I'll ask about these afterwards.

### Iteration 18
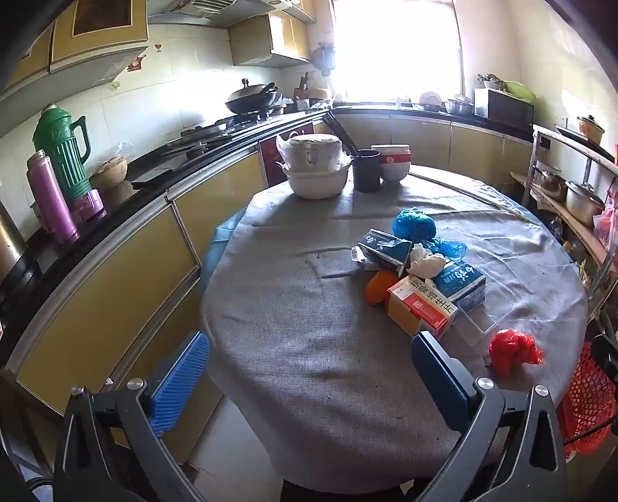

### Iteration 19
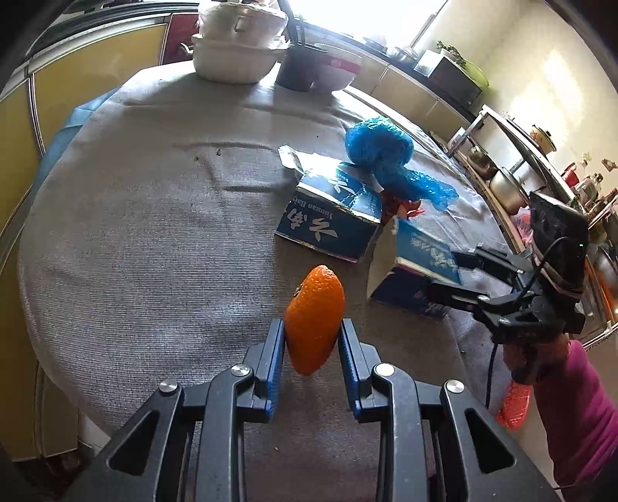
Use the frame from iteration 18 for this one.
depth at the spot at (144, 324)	43.9 cm.
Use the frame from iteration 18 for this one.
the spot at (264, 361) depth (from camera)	26.8 cm.
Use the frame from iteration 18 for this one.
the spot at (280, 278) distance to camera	38.1 cm.
